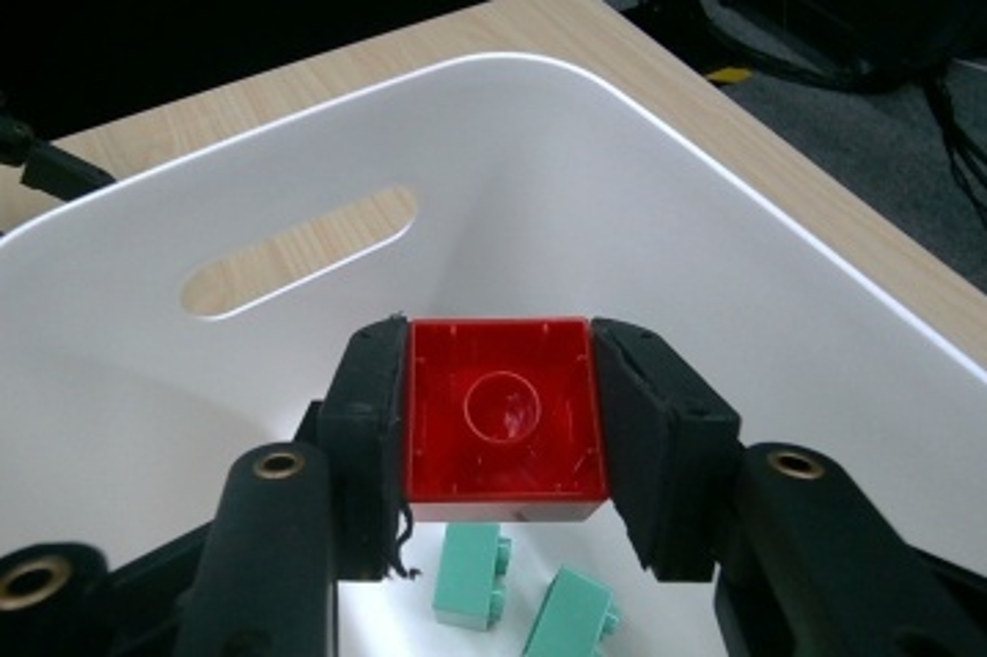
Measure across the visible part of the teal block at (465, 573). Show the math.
Real span ≈ 2.1 cm
Edges: (441, 569), (501, 579)
Span in the image = √((501 - 441)² + (579 - 569)²) = 61 px
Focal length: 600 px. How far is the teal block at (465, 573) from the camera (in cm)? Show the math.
Depth = focal length · real span / span in the image = 600 · 2.1 / 61 = 20.7 cm
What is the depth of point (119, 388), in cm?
18.0
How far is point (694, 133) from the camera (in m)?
0.380
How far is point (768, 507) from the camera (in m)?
0.061
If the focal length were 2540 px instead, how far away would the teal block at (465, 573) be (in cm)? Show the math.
Depth = focal length · real span / span in the image = 2540 · 2.1 / 61 = 87.4 cm
